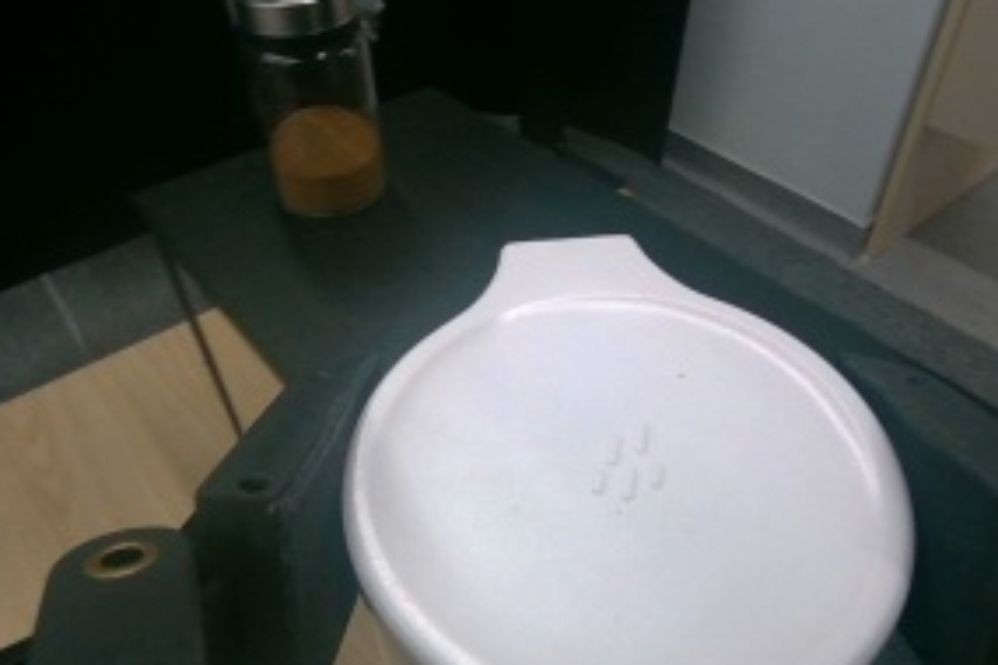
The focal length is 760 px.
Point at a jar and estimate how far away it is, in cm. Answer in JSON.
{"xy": [306, 12], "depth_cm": 31.4}
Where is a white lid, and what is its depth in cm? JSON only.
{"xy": [628, 509], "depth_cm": 8.1}
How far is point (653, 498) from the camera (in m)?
0.08
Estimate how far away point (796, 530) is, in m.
0.08
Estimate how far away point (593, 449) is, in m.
0.09
